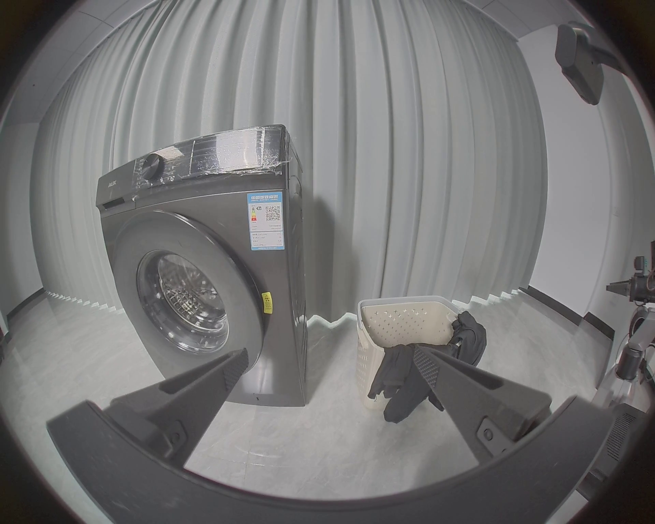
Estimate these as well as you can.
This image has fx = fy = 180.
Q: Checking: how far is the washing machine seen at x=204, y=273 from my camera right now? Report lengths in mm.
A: 315 mm
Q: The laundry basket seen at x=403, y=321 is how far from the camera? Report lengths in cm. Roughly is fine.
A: 67 cm
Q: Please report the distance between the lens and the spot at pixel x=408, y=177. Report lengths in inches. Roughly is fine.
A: 32 in
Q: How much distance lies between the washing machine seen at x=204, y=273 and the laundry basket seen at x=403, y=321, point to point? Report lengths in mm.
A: 691 mm
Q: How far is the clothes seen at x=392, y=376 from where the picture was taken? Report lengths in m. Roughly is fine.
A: 0.37 m
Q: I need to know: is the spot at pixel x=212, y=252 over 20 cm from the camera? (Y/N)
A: Y
